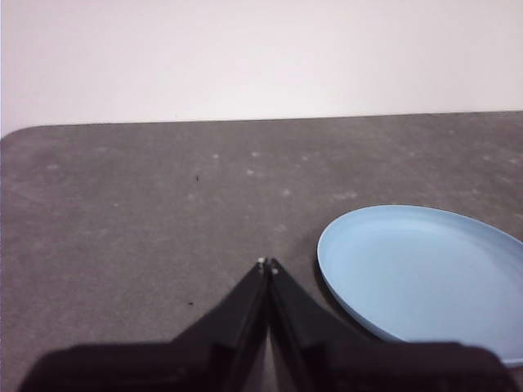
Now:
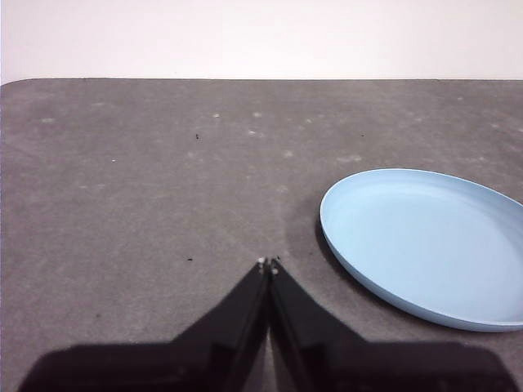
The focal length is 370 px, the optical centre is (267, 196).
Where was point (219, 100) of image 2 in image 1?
[218, 141]
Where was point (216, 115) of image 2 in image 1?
[216, 156]
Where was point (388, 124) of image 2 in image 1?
[382, 160]
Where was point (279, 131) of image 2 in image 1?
[277, 169]
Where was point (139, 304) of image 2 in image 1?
hidden
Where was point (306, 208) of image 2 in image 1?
[304, 247]
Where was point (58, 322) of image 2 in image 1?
hidden
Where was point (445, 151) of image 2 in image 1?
[439, 185]
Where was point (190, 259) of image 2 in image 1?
[191, 303]
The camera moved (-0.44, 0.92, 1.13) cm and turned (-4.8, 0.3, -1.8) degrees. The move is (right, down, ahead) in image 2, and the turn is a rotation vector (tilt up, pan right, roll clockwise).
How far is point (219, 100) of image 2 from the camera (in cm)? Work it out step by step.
Match in image 1: (218, 141)
Lens distortion: small
Corrected for the turn = (218, 141) rotated by (4.8, -0.3, 1.8) degrees = (217, 107)
Parallax in y = 107 − 100 = 7 px, too small to triangulate
Depth ≈ 63.6 cm
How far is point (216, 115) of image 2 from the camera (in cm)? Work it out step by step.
Match in image 1: (216, 156)
Lens distortion: small
Corrected for the turn = (216, 156) rotated by (4.8, -0.3, 1.8) degrees = (215, 123)
Parallax in y = 123 − 115 = 8 px, too small to triangulate
Depth ≈ 57.9 cm
